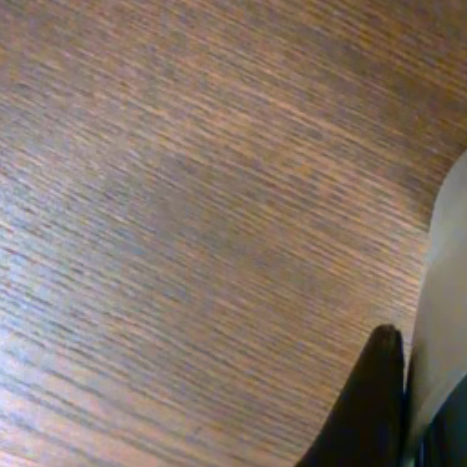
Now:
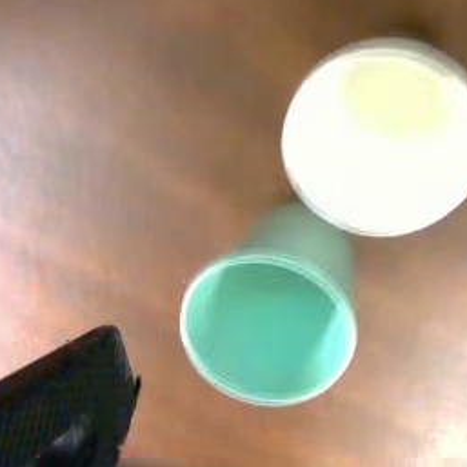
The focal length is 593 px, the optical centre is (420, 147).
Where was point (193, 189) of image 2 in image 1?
out of view
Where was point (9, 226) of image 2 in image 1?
out of view
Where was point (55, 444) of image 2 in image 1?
on the gripper
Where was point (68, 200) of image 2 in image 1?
out of view
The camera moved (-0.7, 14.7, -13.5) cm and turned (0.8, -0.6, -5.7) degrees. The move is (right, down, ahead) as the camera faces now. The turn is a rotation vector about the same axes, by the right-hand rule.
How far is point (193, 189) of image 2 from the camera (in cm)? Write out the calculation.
In image 1: out of view, so can't triangulate
Estimated depth ≈ 33.3 cm
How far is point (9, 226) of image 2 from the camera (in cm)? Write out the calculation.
In image 1: out of view, so can't triangulate
Estimated depth ≈ 33.9 cm
